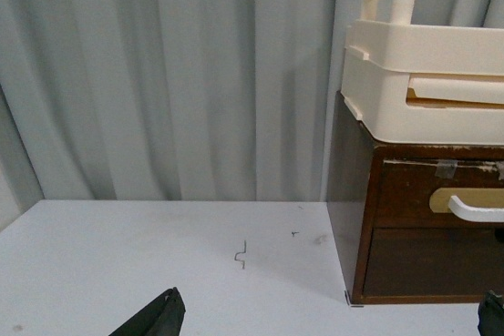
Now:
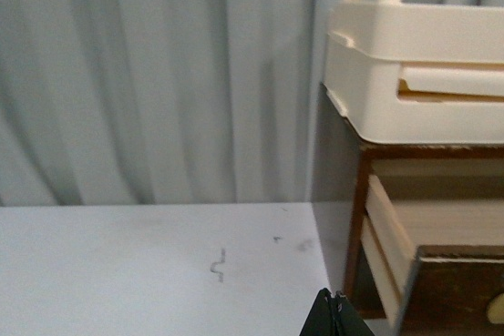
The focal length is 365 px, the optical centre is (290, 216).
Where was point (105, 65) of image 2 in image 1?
[144, 72]
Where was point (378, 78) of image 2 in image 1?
[390, 87]
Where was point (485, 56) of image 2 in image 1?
[482, 69]
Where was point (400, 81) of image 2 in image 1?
[409, 89]
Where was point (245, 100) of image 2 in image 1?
[268, 106]
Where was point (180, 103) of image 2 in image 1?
[210, 107]
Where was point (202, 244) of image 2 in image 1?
[226, 236]
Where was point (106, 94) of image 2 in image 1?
[143, 98]
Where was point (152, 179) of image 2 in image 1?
[180, 177]
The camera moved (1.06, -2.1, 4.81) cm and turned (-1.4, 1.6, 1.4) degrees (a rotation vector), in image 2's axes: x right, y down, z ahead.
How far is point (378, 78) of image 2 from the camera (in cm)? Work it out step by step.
In image 1: (390, 87)
Lens distortion: small
With the camera's turn undone = (390, 87) rotated by (1.4, -1.6, -1.4) degrees = (377, 76)
Disparity in y = 76 - 78 = -2 px, too small to triangulate
Estimated depth ≈ 29.2 cm
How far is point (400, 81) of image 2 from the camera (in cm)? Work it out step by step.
In image 1: (409, 89)
Lens distortion: small
With the camera's turn undone = (409, 89) rotated by (1.4, -1.6, -1.4) degrees = (396, 77)
Disparity in x = 396 - 400 = -4 px, too small to triangulate
Estimated depth ≈ 29.6 cm
